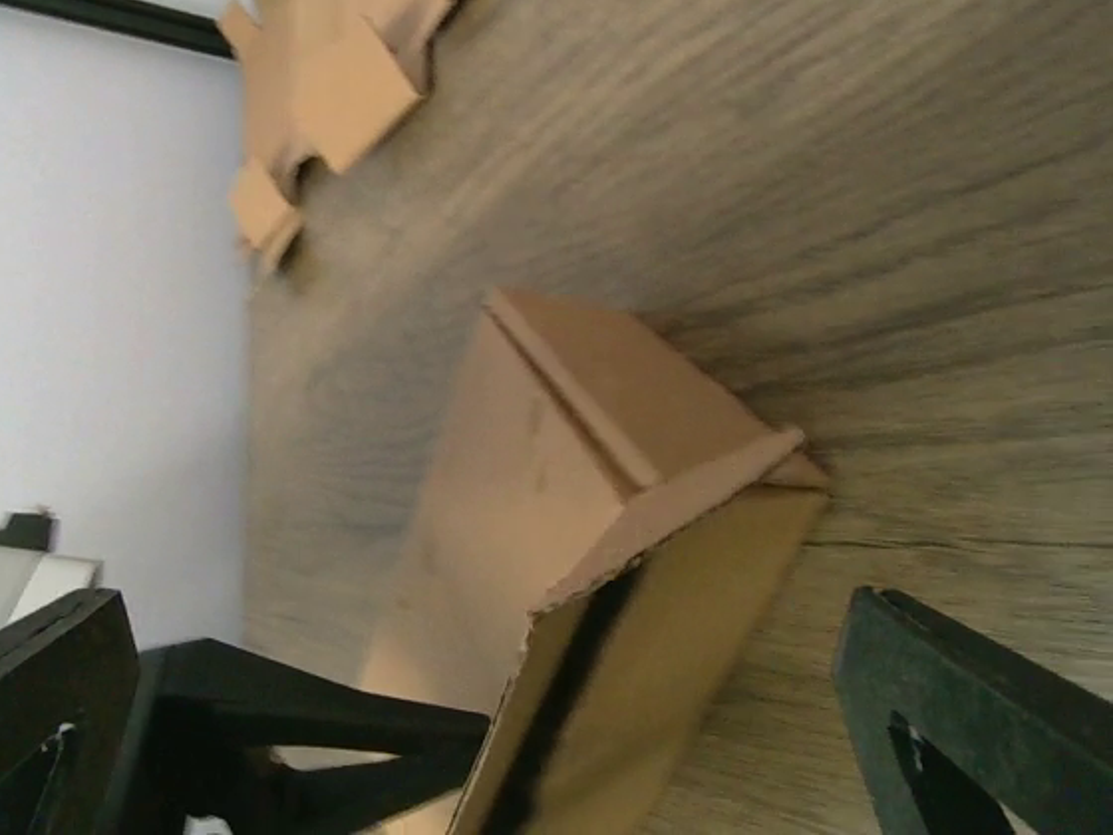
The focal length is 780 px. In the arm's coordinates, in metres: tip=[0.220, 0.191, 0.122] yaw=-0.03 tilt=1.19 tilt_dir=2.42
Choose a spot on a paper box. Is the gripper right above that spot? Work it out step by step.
Paper box: at (611, 525)
Going straight down, the gripper lands at: (1010, 596)
Gap right in the image: about -0.045 m
Gap up in the image: about 0.013 m
Image right, in the arm's axes = (cos(yaw), sin(yaw)) = (cos(-0.03), sin(-0.03)) = (1.000, -0.030)
Image up, in the arm's axes = (-sin(yaw), cos(yaw)) = (0.030, 1.000)
Move = gap right * image right + gap up * image up = -0.045 * (1.000, -0.030) + 0.013 * (0.030, 1.000) = (-0.045, 0.014) m
New position = tip + move = (0.220, 0.191) + (-0.045, 0.014) = (0.175, 0.205) m
Distance to move = sqrt((-0.045)^2 + 0.014^2) = 0.047 m
Lined up (within 0.02 m)? 0.047 >= 0.02, so no
